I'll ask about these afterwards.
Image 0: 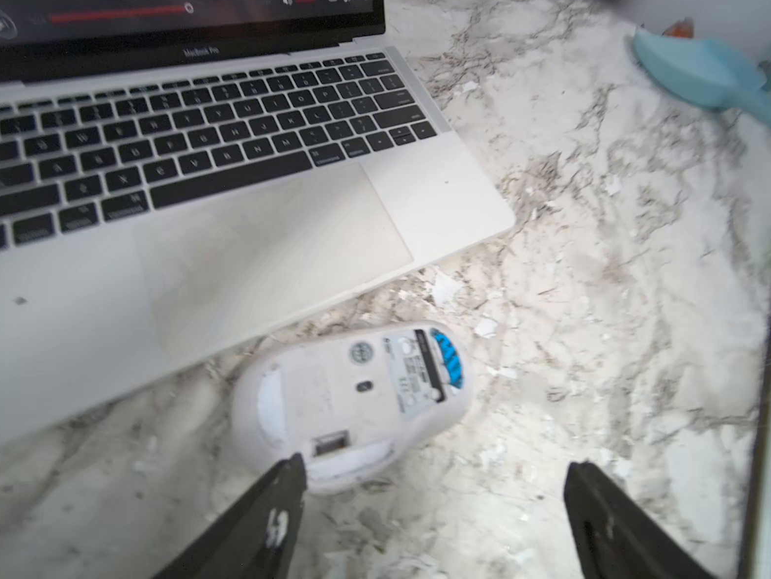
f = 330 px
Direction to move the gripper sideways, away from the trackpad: right.
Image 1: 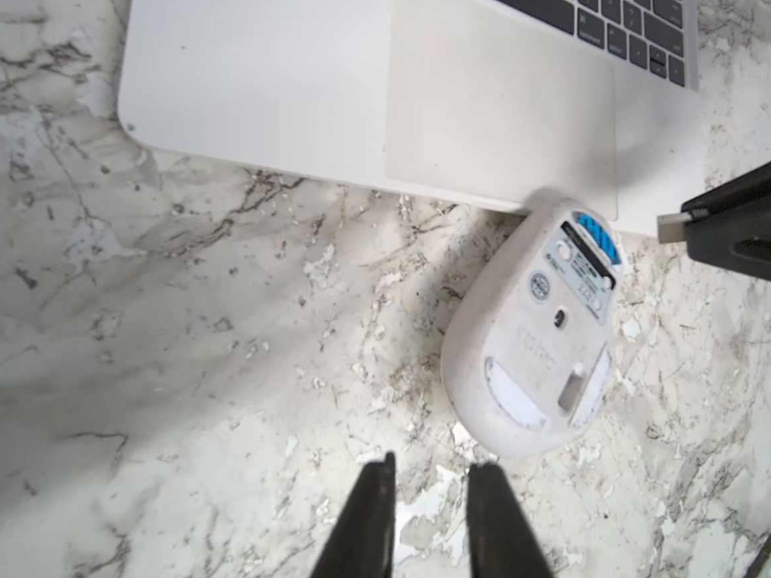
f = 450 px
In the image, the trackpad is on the right.
